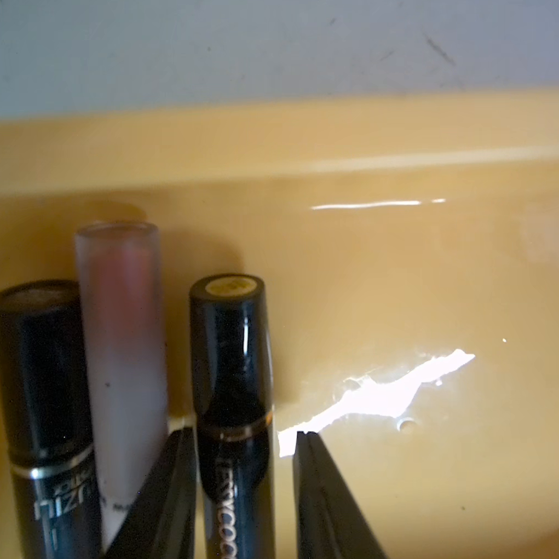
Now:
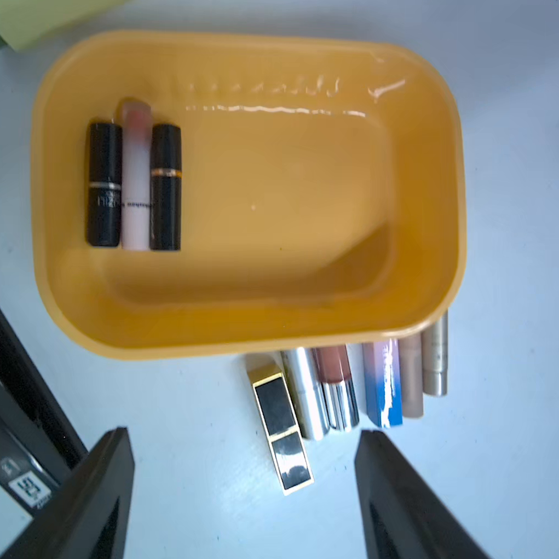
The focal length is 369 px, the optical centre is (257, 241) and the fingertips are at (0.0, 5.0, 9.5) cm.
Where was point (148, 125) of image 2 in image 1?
[154, 284]
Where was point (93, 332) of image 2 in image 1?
out of view
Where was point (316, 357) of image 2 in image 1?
out of view
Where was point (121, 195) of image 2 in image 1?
[97, 476]
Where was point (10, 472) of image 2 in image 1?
out of view
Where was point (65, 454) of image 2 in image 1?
out of view
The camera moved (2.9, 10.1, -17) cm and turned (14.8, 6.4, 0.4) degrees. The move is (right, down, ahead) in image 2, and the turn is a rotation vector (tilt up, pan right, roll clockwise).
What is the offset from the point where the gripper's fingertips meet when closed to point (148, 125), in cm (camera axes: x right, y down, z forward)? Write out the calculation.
Match in image 1: (154, 284)
Lens distortion: small
Without the rotation = (154, 284) rotated by (-14.8, -6.4, -0.4) degrees = (99, 391)
Disparity in y = 391 - 125 = 266 px
Pixels from centre = 391 - 241 = 150 px
Depth = (focal length × move down - pixels from centre × move ahead) / disparity = (369 × 10.1 - 150 × (-17)) / 266 = (3726.9 - (-2550)) / 266 = 6276.9 / 266 = 23.6 cm
Right of the camera ≈ -7.0 cm
Down from the camera ≈ -6.9 cm
From the fingertips = (right, down, depth) - fingertips = (-7.0, -6.9, 23.6) - (0.0, 5.0, 9.5) = (-7.0, -11.9, 14.1) cm
Would the fingertips close on that exact spot? no
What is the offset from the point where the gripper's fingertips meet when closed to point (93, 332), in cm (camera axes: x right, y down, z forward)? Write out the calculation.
Match in image 1: out of view, so can't triangulate
Depth by eye ≈ 19.5 cm
Right of the camera ≈ -8.7 cm
Down from the camera ≈ 4.5 cm
From the fingertips = (right, down, depth) - fingertips = (-8.7, 4.5, 19.5) - (0.0, 5.0, 9.5) = (-8.7, -0.5, 10.0) cm
Would the fingertips close on that exact spot? no
